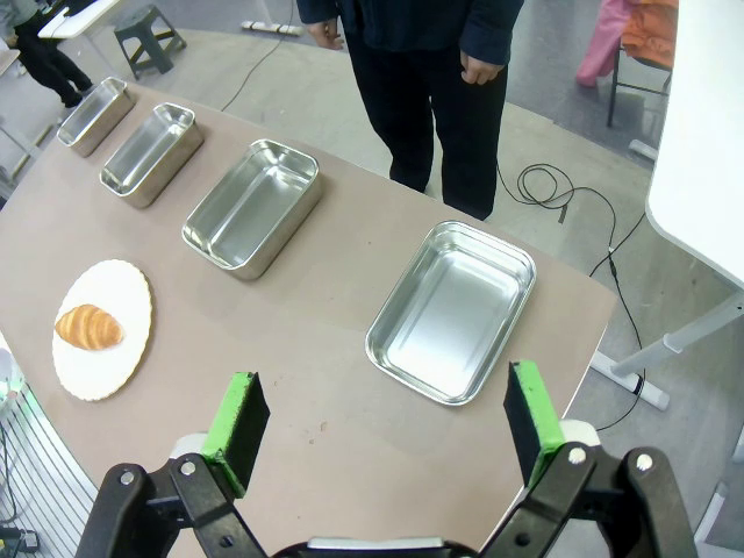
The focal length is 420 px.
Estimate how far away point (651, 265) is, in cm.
130.9
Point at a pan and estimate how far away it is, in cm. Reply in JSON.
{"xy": [451, 312], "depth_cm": 47.5}
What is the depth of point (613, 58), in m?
1.406
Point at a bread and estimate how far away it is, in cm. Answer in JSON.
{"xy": [90, 327], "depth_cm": 50.6}
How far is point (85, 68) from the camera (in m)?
2.564
